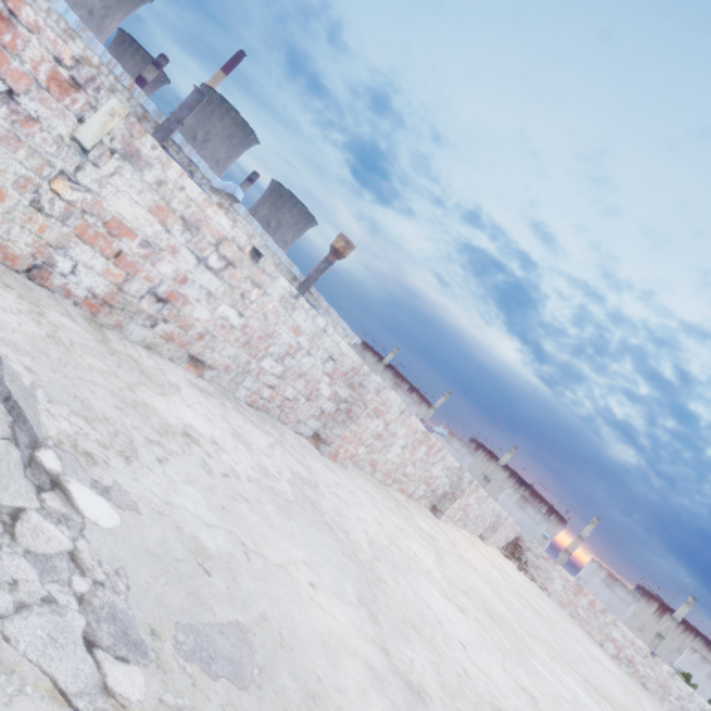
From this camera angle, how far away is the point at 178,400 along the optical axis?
2743 millimetres

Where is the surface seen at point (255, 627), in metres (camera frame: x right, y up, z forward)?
(-0.26, -0.69, 1.53)

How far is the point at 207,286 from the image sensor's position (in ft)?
10.3

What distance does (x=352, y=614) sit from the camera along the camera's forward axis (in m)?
2.22

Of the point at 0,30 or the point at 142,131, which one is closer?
the point at 0,30

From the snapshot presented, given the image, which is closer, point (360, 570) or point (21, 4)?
point (21, 4)

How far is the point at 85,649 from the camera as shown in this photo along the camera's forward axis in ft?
3.20

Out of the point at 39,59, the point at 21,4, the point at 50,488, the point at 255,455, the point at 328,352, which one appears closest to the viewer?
the point at 50,488

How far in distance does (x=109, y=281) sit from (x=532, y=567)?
636 inches

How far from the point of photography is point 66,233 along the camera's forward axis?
2.39 meters

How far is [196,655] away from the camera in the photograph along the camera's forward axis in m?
1.22

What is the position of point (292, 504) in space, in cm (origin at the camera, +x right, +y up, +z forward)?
(-31, -71, 283)

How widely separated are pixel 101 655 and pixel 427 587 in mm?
3115

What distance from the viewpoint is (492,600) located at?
5.89 meters

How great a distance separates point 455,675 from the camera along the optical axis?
8.73 feet

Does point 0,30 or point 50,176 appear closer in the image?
point 0,30

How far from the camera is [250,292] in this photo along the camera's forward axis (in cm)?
339

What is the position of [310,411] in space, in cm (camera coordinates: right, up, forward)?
(-38, -44, 472)

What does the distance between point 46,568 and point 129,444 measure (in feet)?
2.66

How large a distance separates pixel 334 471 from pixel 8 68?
3543 millimetres

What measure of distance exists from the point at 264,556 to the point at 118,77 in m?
23.0

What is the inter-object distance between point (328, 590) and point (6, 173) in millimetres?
1966

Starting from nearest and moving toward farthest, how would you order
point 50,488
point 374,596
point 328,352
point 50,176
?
point 50,488 → point 50,176 → point 374,596 → point 328,352
